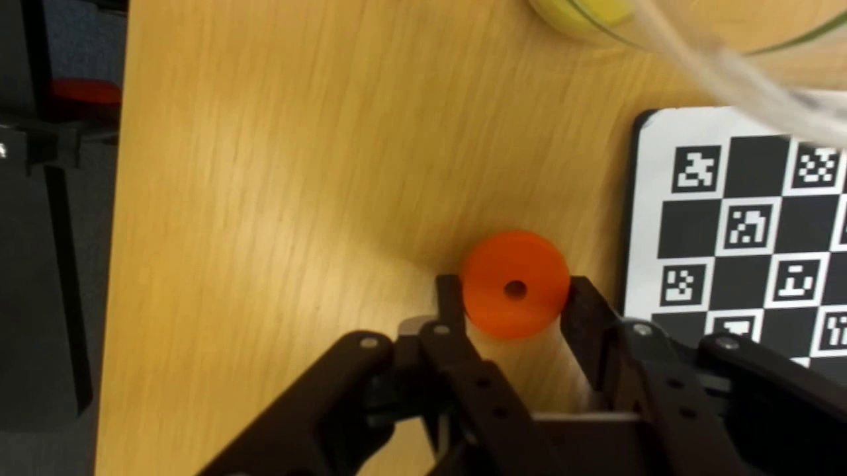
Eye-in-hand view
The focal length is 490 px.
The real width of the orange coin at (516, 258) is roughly four centimetres.
